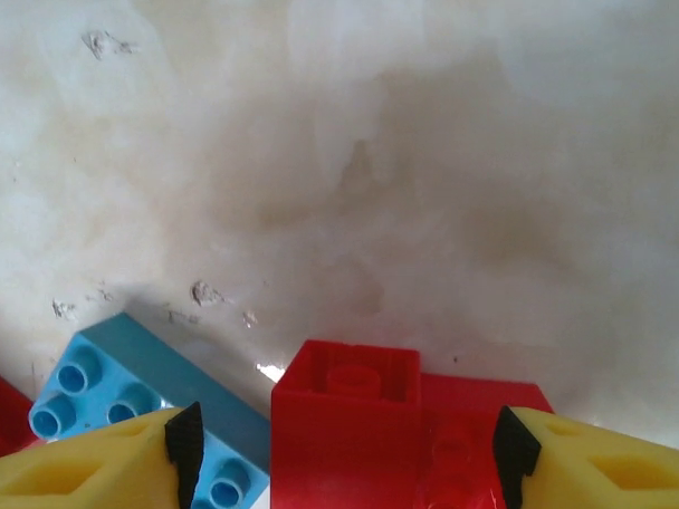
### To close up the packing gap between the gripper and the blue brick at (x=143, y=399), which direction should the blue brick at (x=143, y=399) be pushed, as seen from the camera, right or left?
Right

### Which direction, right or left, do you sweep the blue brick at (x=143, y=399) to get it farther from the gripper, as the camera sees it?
Left

